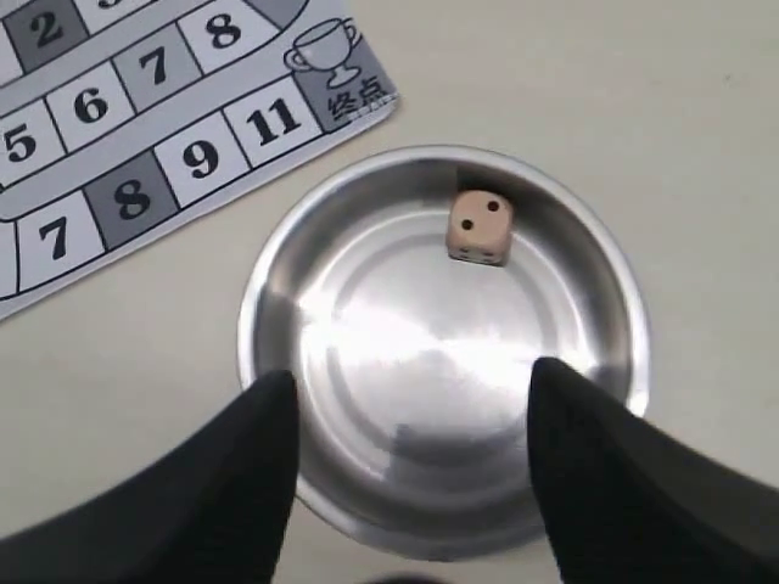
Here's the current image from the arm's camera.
Between the numbered board and the tan die, the one that comes first in depth is the tan die.
The width across the tan die works out to 3.0 cm.
